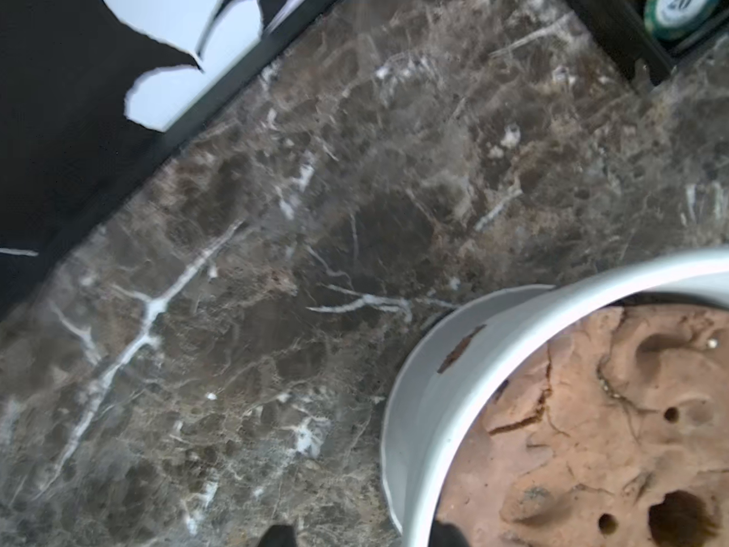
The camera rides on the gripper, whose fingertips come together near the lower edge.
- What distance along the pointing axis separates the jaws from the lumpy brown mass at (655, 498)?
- The lumpy brown mass at (655, 498) lies ahead of the gripper tips, along the gripper axis, by 0.045 meters.
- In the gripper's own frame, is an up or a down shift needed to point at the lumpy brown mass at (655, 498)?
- To aim directly at the lumpy brown mass at (655, 498), the end effector must shift, in its own frame, down.
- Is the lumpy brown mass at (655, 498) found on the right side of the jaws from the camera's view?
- Yes
